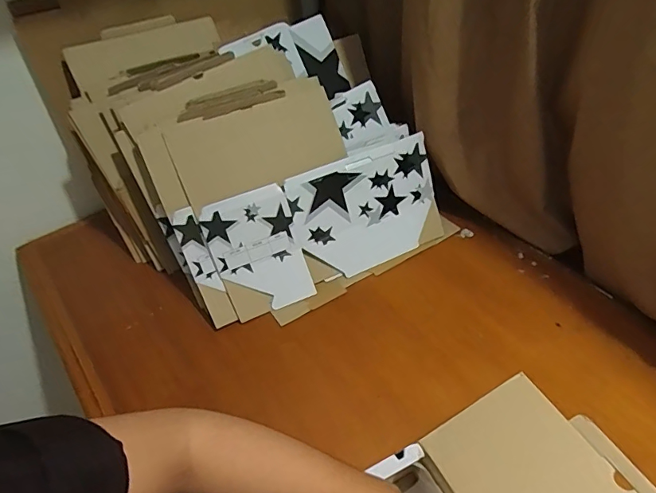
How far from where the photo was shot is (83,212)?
0.958 metres

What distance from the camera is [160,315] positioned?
0.766 metres

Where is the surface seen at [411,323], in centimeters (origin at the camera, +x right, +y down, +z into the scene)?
(13.8, 12.8, 73.5)

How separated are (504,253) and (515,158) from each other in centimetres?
17.9

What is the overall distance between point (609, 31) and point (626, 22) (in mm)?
23

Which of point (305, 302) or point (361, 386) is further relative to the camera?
point (305, 302)

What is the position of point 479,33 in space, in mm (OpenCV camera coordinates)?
(222, -309, 676)

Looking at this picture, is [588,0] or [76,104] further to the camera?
[76,104]

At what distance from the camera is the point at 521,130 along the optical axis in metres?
0.734

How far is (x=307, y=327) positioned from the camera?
74.8cm

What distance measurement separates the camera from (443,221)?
0.877 metres

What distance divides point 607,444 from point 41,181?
1004 millimetres

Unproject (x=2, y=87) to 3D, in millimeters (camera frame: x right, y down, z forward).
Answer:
(-533, -259, 768)

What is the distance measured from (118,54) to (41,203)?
339 mm

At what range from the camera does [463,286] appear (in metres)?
0.787

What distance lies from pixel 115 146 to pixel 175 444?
56.1 centimetres

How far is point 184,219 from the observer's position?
71.4 centimetres

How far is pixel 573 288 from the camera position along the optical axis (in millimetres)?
784

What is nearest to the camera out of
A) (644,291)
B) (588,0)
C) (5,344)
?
(588,0)

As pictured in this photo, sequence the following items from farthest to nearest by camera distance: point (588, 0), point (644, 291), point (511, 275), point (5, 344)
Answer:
point (5, 344)
point (511, 275)
point (644, 291)
point (588, 0)

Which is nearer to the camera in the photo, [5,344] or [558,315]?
[558,315]

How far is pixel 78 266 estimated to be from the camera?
878mm

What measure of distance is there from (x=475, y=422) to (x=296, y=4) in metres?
0.890
